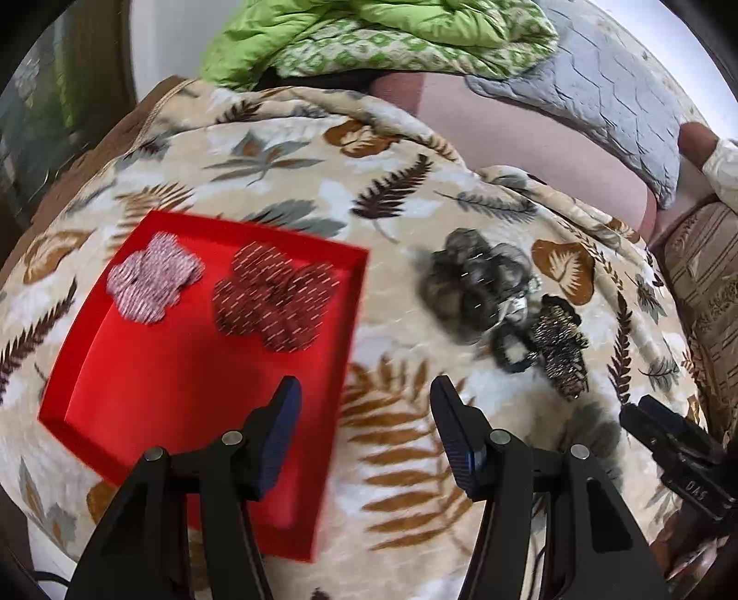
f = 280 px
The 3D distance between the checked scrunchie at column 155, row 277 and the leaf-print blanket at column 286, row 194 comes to 18.4 cm.
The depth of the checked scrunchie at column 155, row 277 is 18.7 cm.
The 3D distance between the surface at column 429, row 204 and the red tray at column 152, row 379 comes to 36.1 cm.
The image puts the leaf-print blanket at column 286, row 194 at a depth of 31.0 cm.
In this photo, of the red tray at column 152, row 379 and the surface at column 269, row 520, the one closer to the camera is the surface at column 269, row 520.
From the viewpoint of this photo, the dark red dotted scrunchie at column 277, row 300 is 19.8 cm away.
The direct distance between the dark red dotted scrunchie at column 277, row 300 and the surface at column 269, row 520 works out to 15.5 cm.
